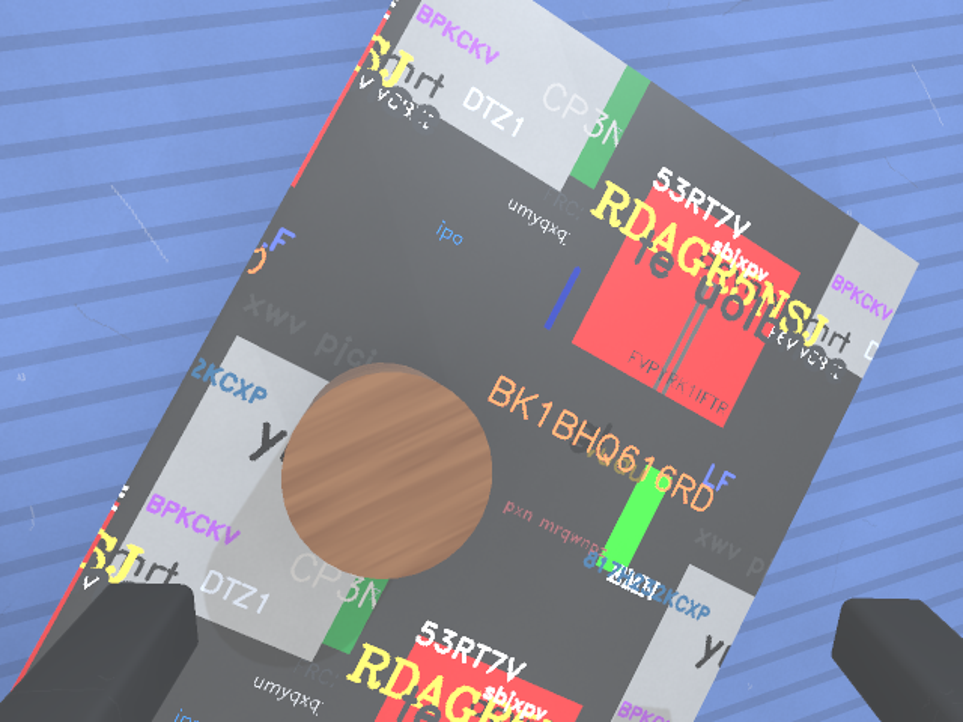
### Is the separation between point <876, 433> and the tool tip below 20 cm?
Yes

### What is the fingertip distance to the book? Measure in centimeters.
The distance from the fingertips to the book is 5.6 cm.

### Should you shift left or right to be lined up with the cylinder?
From the hand's current position, the cylinder is to the left.

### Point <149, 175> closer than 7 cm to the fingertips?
No

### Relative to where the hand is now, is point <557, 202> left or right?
The side of the gripper that point <557, 202> is on is the right.

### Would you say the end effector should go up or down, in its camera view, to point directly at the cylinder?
In the camera picture, the jaws need to travel toward the cylinder by going up.

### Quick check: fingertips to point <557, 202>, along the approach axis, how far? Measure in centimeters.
To be level with point <557, 202>, the gripper must still advance 4.8 cm.

